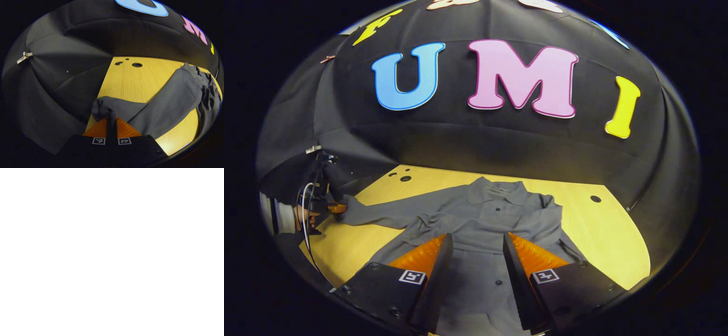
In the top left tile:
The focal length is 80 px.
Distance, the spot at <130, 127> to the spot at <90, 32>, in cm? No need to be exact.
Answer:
46 cm
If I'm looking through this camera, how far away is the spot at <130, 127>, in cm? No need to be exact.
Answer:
10 cm
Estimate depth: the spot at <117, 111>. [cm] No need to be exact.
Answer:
16 cm
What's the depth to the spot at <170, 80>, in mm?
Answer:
220 mm
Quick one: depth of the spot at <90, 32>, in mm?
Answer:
296 mm
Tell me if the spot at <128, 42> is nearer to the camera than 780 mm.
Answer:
yes
